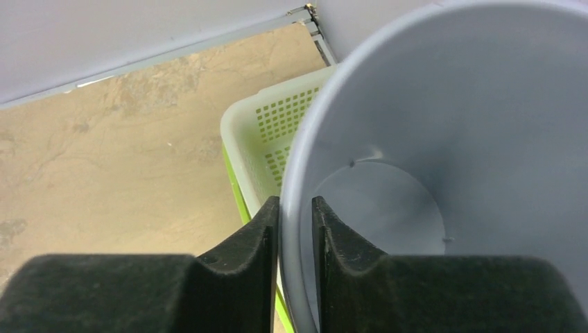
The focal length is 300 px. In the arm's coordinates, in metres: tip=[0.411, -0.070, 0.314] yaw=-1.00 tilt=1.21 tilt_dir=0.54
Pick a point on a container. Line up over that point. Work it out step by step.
Container: pixel (439, 150)
Spot straight below the gripper: (296, 202)
Gap right in the picture ~ 0.110 m
Gap up in the picture ~ 0.052 m
Picture right, in the arm's axes = (cos(yaw), sin(yaw)) = (cos(-1.00), sin(-1.00)) = (0.540, -0.841)
Picture up, in the arm's axes = (-sin(yaw), cos(yaw)) = (0.841, 0.540)
Move = gap right * picture right + gap up * picture up = 0.110 * (0.540, -0.841) + 0.052 * (0.841, 0.540) = (0.103, -0.064) m
Target = tip + move = (0.411, -0.070) + (0.103, -0.064) = (0.514, -0.134) m
Length of the move = sqrt(0.103**2 + (-0.064)**2) = 0.121 m
Already lined up (within 0.02 m)? 0.121 >= 0.02, so no
